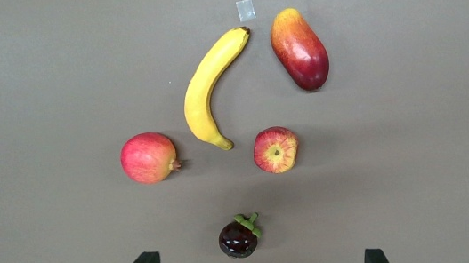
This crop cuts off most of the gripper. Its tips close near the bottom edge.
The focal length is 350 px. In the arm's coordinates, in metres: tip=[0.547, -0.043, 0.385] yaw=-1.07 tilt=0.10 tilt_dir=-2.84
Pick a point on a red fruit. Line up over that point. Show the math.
Red fruit: at (277, 142)
Going straight down, the gripper lands at: (285, 120)
Gap right in the picture: about -0.011 m
Gap up in the picture: about -0.022 m
Picture right, in the arm's axes = (cos(yaw), sin(yaw)) = (cos(-1.07), sin(-1.07)) = (0.480, -0.877)
Picture up, in the arm's axes = (-sin(yaw), cos(yaw)) = (0.877, 0.480)
Move = gap right * picture right + gap up * picture up = -0.011 * (0.480, -0.877) + (-0.022) * (0.877, 0.480) = (-0.025, -0.001) m
Target = tip + move = (0.547, -0.043) + (-0.025, -0.001) = (0.522, -0.044) m
Distance to move = sqrt((-0.025)^2 + (-0.001)^2) = 0.025 m
Lined up before moving (within 0.02 m)? 0.025 >= 0.02, so no
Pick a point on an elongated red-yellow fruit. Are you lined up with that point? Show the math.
Elongated red-yellow fruit: at (296, 44)
Going straight down, the gripper lands at: (285, 120)
Gap right in the picture: about 0.019 m
Gap up in the picture: about 0.115 m
Picture right, in the arm's axes = (cos(yaw), sin(yaw)) = (cos(-1.07), sin(-1.07)) = (0.480, -0.877)
Picture up, in the arm's axes = (-sin(yaw), cos(yaw)) = (0.877, 0.480)
Move = gap right * picture right + gap up * picture up = 0.019 * (0.480, -0.877) + 0.115 * (0.877, 0.480) = (0.110, 0.039) m
Target = tip + move = (0.547, -0.043) + (0.110, 0.039) = (0.657, -0.004) m
Distance to move = sqrt(0.110^2 + 0.039^2) = 0.117 m
Lined up (within 0.02 m)? 0.117 >= 0.02, so no
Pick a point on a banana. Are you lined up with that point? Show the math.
Banana: at (231, 43)
Going straight down, the gripper lands at: (285, 120)
Gap right in the picture: about -0.074 m
Gap up in the picture: about 0.119 m
Picture right, in the arm's axes = (cos(yaw), sin(yaw)) = (cos(-1.07), sin(-1.07)) = (0.480, -0.877)
Picture up, in the arm's axes = (-sin(yaw), cos(yaw)) = (0.877, 0.480)
Move = gap right * picture right + gap up * picture up = -0.074 * (0.480, -0.877) + 0.119 * (0.877, 0.480) = (0.069, 0.122) m
Target = tip + move = (0.547, -0.043) + (0.069, 0.122) = (0.616, 0.079) m
Distance to move = sqrt(0.069^2 + 0.122^2) = 0.140 m
Lined up (within 0.02 m)? 0.140 >= 0.02, so no
